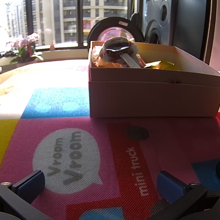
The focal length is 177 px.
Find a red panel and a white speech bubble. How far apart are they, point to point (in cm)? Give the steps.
Red panel: pixel (134, 171), depth ~ 16.8 cm
White speech bubble: pixel (67, 161), depth ~ 17.9 cm
Gap across the image ~ 6.8 cm
Depth gap = 17.9 - 16.8 = 1.1 cm
Distance = sqrt(gap across the image**2 + depth gap**2) = sqrt(6.8**2 + 1.1**2) = 6.9 cm
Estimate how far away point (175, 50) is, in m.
0.35
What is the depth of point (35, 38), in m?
1.80
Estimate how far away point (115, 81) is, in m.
0.21
